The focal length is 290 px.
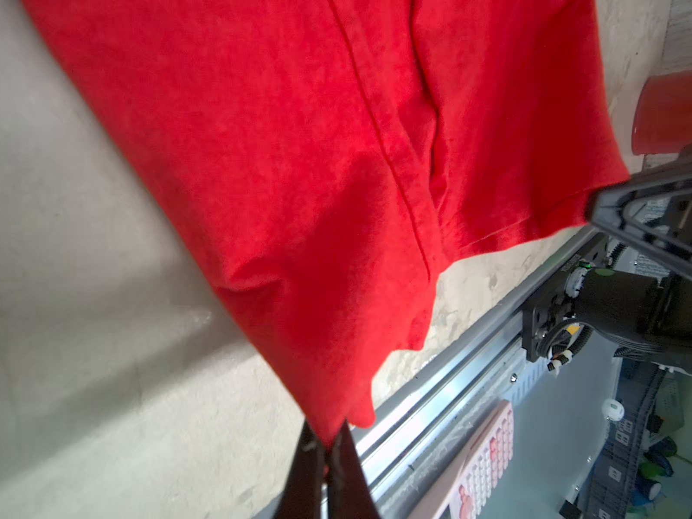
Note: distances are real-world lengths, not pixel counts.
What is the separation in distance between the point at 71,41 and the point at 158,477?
14.4 centimetres

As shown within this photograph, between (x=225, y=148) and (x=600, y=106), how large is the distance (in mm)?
185

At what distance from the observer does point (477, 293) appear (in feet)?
0.786

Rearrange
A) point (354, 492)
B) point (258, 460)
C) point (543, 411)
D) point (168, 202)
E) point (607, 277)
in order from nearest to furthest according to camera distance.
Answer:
1. point (354, 492)
2. point (168, 202)
3. point (258, 460)
4. point (607, 277)
5. point (543, 411)

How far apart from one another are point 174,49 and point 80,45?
23 mm

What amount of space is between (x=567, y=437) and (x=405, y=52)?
596 millimetres

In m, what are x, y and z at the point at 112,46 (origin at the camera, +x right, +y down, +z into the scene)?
(-0.064, -0.055, 0.073)

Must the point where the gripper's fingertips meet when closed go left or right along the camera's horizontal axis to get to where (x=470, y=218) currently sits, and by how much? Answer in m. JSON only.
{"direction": "right", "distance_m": 0.081}

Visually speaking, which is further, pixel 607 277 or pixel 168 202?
pixel 607 277

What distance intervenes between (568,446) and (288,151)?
2.102 ft

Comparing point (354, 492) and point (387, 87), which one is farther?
point (387, 87)

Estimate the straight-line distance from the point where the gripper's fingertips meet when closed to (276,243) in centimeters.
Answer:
6.0

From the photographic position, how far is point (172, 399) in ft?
0.367

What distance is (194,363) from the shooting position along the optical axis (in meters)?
0.114

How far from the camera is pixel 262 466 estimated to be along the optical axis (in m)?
0.145

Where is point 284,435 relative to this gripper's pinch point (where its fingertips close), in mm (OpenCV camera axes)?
(-24, 36, 54)

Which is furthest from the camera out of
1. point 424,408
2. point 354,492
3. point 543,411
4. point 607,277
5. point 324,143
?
point 543,411

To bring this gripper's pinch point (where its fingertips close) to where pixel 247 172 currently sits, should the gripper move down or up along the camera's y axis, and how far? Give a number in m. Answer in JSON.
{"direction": "up", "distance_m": 0.077}

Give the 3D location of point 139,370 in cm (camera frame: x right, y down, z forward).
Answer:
(-7.6, 3.8, 10.2)

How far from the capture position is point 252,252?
0.106 meters

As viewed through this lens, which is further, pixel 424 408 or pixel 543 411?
pixel 543 411

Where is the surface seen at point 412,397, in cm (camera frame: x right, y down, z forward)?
(4.6, 9.2, 21.5)

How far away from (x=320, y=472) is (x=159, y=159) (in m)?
0.093

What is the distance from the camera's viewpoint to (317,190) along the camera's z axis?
0.373 feet

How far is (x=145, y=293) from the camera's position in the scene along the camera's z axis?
9.8cm

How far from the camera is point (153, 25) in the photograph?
0.076 m

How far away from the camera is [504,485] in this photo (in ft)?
1.175
